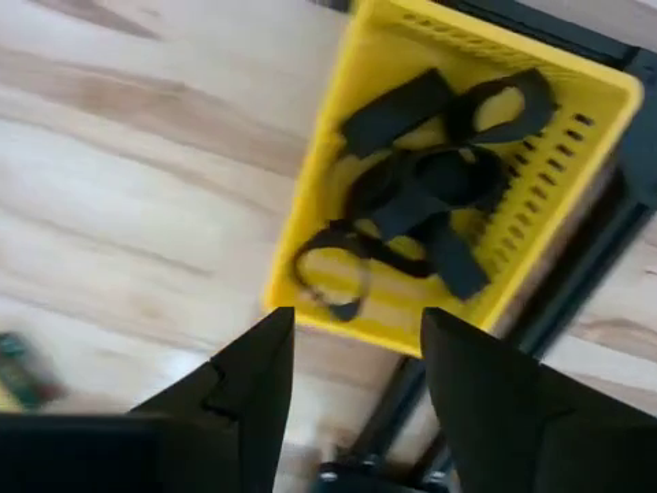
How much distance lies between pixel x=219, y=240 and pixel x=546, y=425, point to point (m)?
roughly 0.238 m

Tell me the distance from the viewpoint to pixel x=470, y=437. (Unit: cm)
roughly 8.0 cm

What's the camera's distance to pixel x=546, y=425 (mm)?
roughly 58 mm

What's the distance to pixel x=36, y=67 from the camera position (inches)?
roughly 9.0 in

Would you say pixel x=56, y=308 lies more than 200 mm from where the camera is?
yes

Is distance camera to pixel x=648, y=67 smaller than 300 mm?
yes

